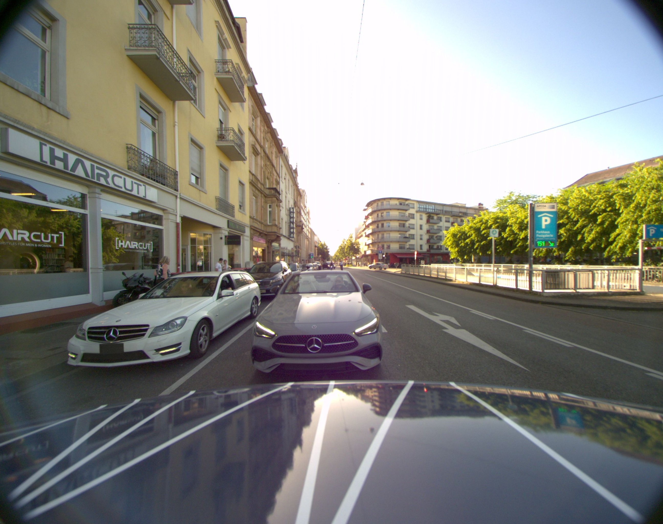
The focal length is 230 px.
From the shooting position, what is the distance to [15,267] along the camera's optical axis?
8.79 meters

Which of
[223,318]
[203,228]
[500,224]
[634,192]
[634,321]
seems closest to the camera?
[223,318]

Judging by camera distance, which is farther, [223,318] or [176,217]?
[176,217]

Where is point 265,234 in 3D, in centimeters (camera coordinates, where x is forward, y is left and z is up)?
(2272, 660, 296)

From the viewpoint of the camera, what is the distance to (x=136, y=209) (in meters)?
8.31

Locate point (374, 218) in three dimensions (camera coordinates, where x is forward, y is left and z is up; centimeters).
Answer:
(6216, -1100, 1242)

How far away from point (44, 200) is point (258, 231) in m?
13.6

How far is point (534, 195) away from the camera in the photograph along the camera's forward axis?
140ft

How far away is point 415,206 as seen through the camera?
209 feet

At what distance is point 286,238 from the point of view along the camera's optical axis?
113ft

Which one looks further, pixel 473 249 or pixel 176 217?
pixel 473 249

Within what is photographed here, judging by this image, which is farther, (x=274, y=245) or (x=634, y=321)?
(x=274, y=245)

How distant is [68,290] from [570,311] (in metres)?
15.1

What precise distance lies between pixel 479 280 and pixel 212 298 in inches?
548

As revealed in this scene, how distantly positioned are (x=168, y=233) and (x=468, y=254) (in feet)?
108

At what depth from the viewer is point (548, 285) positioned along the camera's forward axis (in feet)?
31.0

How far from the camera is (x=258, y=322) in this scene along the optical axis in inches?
136

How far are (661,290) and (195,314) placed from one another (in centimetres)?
2021

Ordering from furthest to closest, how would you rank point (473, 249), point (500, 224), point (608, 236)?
1. point (473, 249)
2. point (500, 224)
3. point (608, 236)

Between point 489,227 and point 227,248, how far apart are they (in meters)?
29.0

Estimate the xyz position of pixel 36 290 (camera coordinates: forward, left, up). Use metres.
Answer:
(5.48, 6.97, -0.61)

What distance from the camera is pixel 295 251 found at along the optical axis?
128 ft

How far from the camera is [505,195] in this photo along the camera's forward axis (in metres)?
43.2
